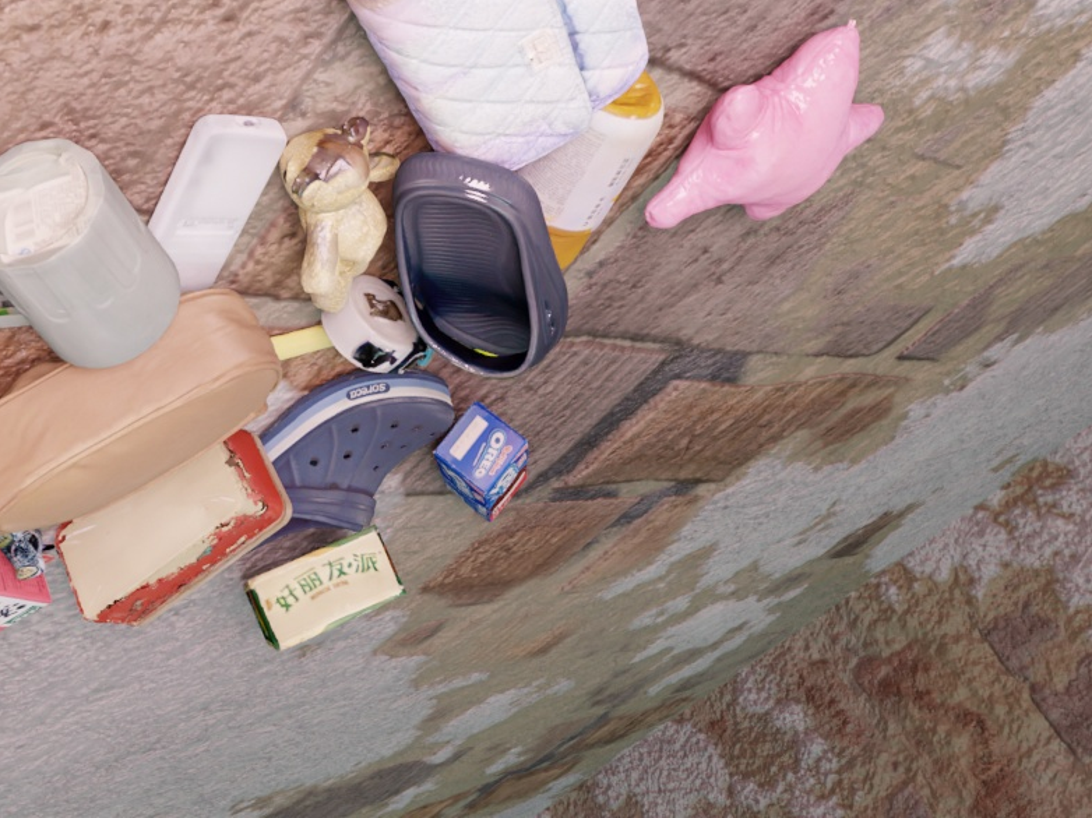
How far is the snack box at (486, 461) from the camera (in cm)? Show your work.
Edges: (452, 427), (522, 486)
Actual size ≈ 7.8 cm
Apparent size = √((522 − 452)² + (486 − 427)²) = 92 px
Focal length ≈ 1280 px
Distance = focal length × actual size ÷ apparent size = 1280 × 7.8 ÷ 92 = 108.5 cm
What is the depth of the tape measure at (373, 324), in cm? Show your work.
Edges: (354, 278), (403, 370)
Actual size ≈ 7.1 cm
Apparent size = √((403 − 354)² + (370 − 278)²) = 104 px
Distance = focal length × actual size ÷ apparent size = 1280 × 7.1 ÷ 104 = 87.4 cm
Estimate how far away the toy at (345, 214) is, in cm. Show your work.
Edges: (305, 132), (338, 311)
Actual size ≈ 11.0 cm
Apparent size = √((338 − 305)² + (311 − 132)²) = 182 px
Distance = focal length × actual size ÷ apparent size = 1280 × 11.0 ÷ 182 = 77.4 cm
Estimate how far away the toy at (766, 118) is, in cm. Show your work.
Edges: (645, 217), (858, 80)
Actual size ≈ 17.8 cm
Apparent size = √((858 − 645)² + (217 − 80)²) = 253 px
Distance = focal length × actual size ÷ apparent size = 1280 × 17.8 ÷ 253 = 90.1 cm
